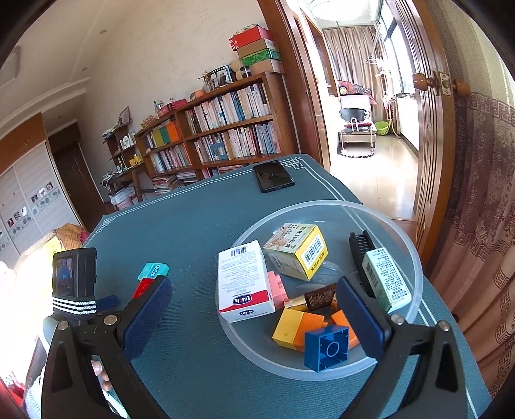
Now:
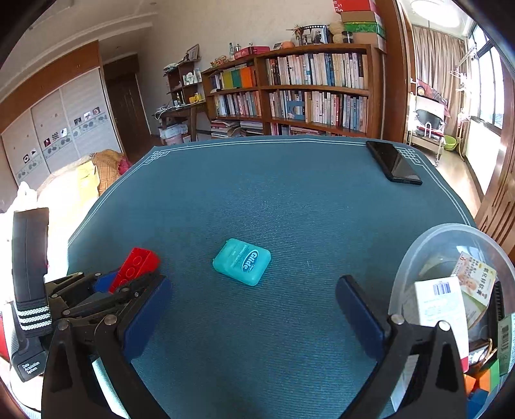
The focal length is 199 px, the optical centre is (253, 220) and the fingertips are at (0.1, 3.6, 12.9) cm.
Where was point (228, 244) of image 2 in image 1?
[145, 266]
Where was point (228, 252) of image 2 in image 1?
[145, 270]
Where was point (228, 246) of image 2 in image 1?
[145, 267]
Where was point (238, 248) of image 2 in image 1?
[149, 266]
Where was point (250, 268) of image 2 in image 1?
[155, 275]
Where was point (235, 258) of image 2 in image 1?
[148, 272]
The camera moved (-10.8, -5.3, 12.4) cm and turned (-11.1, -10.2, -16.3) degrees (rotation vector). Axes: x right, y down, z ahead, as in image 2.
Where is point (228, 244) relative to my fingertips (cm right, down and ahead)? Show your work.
Match in image 1: (145, 266)
Lens distortion: too large to triangulate
Depth by eye ~ 20.2 cm
Right of the camera = (x - centre x) * depth / focal length = (228 - 253) * 20.2 / 199 = -2.5 cm
Down from the camera = (y - centre y) * depth / focal length = (244 - 220) * 20.2 / 199 = 2.4 cm
Offset = (right, down, depth) - fingertips = (-2.5, 2.4, 20.2) - (0.1, 3.6, 12.9) = (-2.6, -1.2, 7.3) cm
Between the fingers? no
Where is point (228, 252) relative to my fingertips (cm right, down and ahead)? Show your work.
Match in image 1: (145, 270)
Lens distortion: too large to triangulate
Depth by eye ~ 19.5 cm
Right of the camera = (x - centre x) * depth / focal length = (228 - 253) * 19.5 / 199 = -2.4 cm
Down from the camera = (y - centre y) * depth / focal length = (252 - 220) * 19.5 / 199 = 3.1 cm
Offset = (right, down, depth) - fingertips = (-2.4, 3.1, 19.5) - (0.1, 3.6, 12.9) = (-2.5, -0.5, 6.6) cm
Between the fingers? no
